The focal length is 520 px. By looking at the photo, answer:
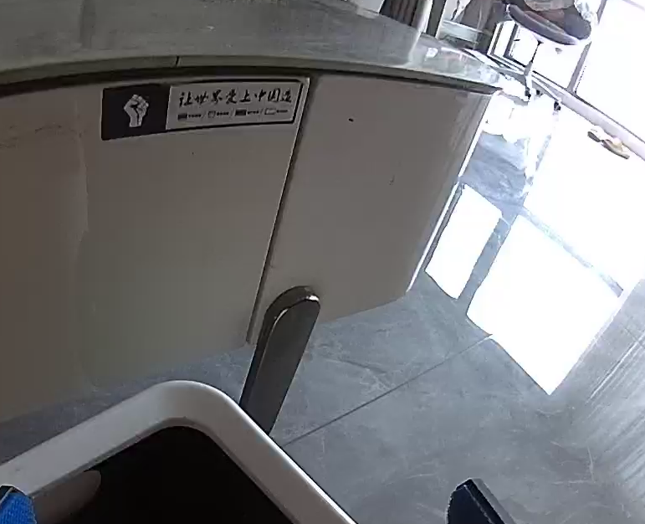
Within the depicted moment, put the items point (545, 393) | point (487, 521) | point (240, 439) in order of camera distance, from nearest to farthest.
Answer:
point (487, 521), point (240, 439), point (545, 393)

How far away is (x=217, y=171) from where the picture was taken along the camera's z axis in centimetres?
28.4

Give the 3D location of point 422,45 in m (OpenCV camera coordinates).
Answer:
(0.097, -0.200, 0.439)

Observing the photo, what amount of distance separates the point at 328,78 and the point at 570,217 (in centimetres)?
141.6

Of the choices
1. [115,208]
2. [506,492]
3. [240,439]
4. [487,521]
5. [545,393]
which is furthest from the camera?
[545,393]

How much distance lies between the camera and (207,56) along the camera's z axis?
0.233 m

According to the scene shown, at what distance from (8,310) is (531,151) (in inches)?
78.64

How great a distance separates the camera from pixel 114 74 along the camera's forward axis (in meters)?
0.212

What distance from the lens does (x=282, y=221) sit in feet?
1.132

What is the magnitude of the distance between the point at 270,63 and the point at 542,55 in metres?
3.869

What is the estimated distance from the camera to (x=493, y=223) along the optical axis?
3.986ft

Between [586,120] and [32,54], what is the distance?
3473 mm

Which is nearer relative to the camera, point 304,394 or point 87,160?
point 87,160

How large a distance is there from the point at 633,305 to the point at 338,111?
1.173m

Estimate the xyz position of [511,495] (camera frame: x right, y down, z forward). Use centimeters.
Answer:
(24.9, 27.8, 56.9)

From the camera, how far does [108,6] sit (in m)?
0.304

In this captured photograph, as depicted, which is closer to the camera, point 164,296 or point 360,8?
point 164,296

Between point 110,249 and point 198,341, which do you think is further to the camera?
point 198,341

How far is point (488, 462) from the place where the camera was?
1.976 ft

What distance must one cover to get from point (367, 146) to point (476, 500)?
287 millimetres

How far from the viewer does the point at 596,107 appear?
3207mm

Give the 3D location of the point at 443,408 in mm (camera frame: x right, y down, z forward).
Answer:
(166, 189, 657)

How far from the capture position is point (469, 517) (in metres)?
0.090
